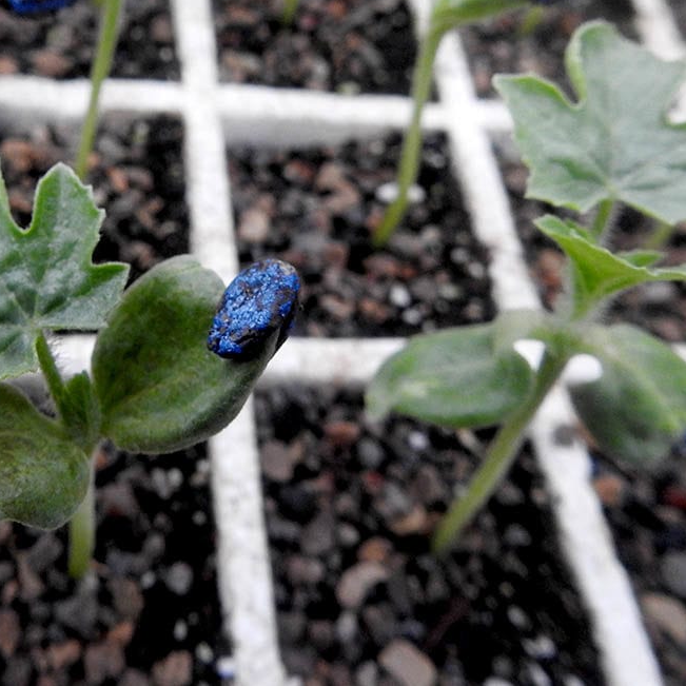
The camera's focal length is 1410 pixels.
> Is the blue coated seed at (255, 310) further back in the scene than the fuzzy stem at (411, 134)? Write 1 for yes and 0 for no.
0
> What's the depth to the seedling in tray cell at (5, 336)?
12.0 cm
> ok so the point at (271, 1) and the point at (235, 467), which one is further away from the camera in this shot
the point at (271, 1)
